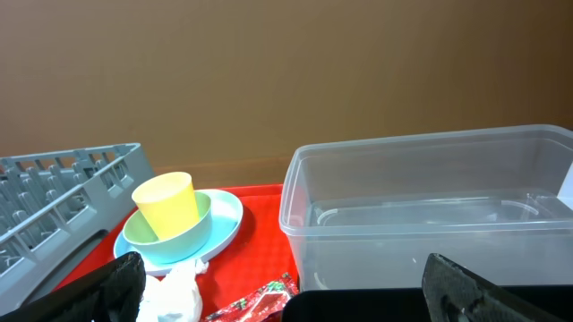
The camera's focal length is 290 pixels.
- To push the yellow cup away from the gripper, which side of it should your hand go on, left or right, as seen from the camera?
- right
- If the yellow cup had to be moved to sit on the centre marker, should it go right or left?
- right
- If someone looks at a mirrored copy of this photo, which side, right or left, should they search for the bowl located at <167, 250>?
- right
